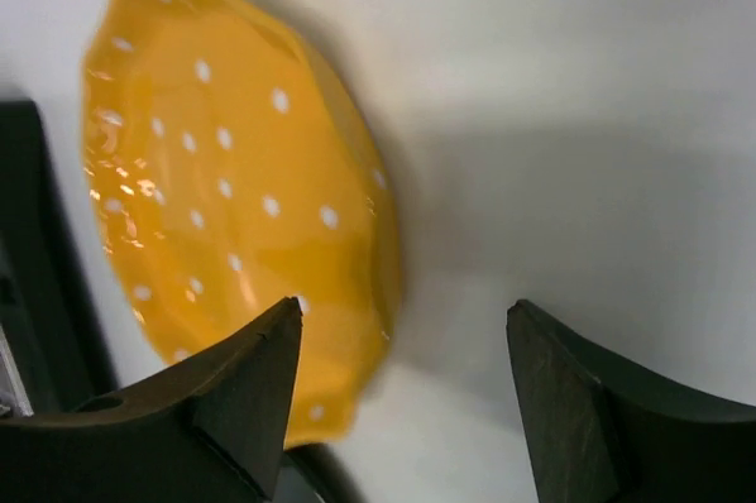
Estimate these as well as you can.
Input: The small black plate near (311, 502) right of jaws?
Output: no
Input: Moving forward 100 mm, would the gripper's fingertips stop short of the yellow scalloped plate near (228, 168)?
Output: no
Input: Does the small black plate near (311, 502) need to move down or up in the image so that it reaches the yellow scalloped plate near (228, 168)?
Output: up
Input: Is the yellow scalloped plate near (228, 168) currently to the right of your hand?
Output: no
